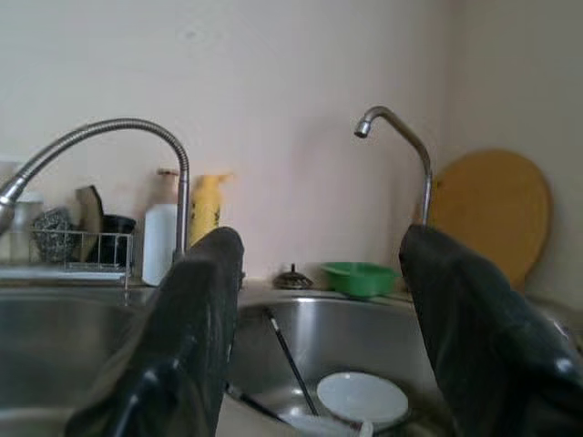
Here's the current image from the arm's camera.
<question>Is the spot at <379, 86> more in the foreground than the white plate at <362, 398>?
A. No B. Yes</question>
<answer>A.</answer>
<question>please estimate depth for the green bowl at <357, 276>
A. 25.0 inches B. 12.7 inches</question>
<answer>A.</answer>
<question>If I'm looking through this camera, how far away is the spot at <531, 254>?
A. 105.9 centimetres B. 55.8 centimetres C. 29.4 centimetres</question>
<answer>B.</answer>
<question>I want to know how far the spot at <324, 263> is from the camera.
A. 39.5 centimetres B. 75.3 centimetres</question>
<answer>B.</answer>
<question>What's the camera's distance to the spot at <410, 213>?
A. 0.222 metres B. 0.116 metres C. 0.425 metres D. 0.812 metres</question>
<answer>D.</answer>
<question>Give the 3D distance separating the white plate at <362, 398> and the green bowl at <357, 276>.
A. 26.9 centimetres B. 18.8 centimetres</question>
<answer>B.</answer>
